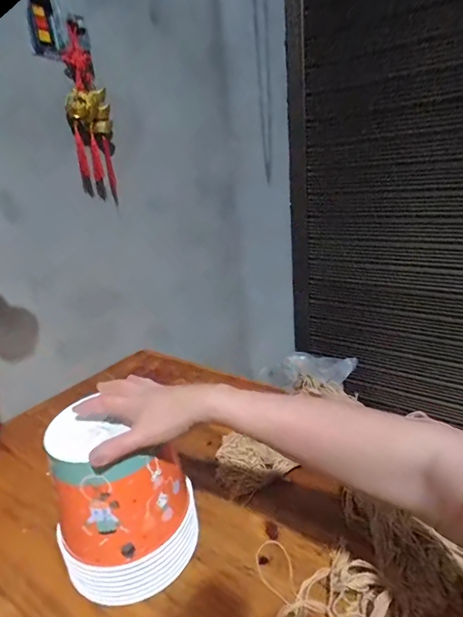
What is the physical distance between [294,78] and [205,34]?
0.404m

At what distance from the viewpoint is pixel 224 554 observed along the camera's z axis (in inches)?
19.03

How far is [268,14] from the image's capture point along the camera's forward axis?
4.313 ft

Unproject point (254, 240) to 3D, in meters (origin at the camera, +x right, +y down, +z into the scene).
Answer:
(0.091, -0.272, 1.554)

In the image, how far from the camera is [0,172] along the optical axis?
2.464ft

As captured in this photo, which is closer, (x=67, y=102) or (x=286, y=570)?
(x=286, y=570)

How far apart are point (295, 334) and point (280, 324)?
0.104m

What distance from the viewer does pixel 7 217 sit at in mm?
780

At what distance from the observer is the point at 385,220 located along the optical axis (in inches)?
56.17

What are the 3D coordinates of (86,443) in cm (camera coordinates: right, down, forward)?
(-15.6, 14.6, 41.7)

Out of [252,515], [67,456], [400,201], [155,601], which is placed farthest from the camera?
[400,201]

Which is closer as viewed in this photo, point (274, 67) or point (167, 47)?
point (167, 47)

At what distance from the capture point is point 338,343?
5.627 ft

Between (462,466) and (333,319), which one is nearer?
(462,466)

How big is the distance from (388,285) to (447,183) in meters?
0.392

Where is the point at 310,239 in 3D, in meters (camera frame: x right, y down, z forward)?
(0.336, -0.292, 1.653)

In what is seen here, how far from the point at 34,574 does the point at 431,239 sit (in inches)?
57.40

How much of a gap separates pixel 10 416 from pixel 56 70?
2.333 ft

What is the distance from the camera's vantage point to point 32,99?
772 mm

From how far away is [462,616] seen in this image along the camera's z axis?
386mm

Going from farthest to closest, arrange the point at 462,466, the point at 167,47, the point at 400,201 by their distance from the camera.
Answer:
1. the point at 400,201
2. the point at 167,47
3. the point at 462,466

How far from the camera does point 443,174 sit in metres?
1.229

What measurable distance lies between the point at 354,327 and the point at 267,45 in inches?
43.93
